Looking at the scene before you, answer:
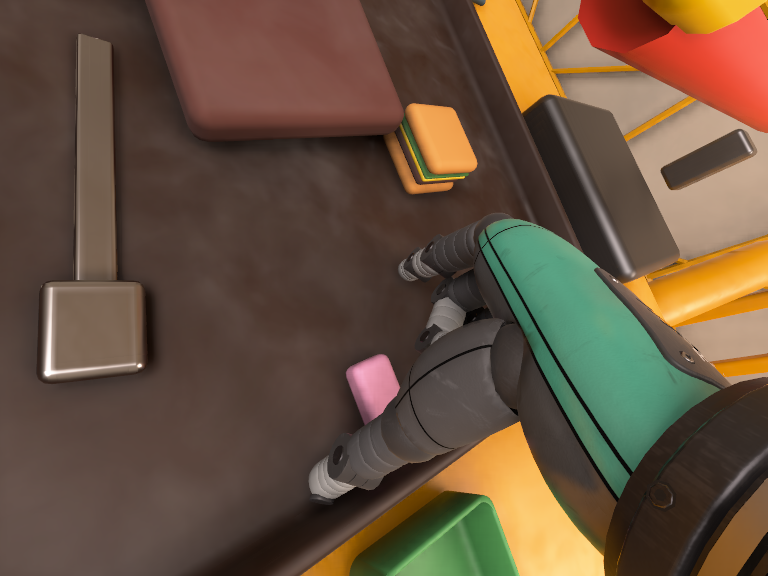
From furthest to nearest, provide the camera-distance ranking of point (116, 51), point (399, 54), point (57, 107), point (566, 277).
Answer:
point (399, 54) > point (116, 51) > point (57, 107) > point (566, 277)

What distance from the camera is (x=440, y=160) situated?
0.746 feet

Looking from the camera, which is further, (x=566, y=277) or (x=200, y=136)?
(x=200, y=136)

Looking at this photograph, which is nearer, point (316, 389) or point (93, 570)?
point (93, 570)

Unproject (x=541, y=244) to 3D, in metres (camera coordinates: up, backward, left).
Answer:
(0.013, -0.112, -0.046)

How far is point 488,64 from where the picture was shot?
1.092 feet

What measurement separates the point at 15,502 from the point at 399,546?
13.4 centimetres

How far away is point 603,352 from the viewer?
0.253 feet

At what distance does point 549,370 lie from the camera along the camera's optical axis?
0.267 feet

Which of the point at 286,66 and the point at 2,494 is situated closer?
the point at 2,494

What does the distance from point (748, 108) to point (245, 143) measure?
277mm

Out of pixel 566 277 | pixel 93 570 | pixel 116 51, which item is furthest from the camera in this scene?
pixel 116 51

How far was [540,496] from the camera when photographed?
0.244 meters

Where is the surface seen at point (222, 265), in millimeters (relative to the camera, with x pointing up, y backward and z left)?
(10, -169, 72)

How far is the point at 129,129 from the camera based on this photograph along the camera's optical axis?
16.5cm

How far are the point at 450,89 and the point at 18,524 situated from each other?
0.358 meters

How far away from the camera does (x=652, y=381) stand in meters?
0.071

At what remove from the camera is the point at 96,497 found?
123mm

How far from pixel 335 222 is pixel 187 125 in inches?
3.29

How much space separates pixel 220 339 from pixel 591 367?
5.42 inches

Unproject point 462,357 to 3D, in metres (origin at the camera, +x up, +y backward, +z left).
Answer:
(-0.018, -0.099, -0.020)

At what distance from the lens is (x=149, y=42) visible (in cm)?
18.3

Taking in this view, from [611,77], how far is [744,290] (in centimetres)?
90.7
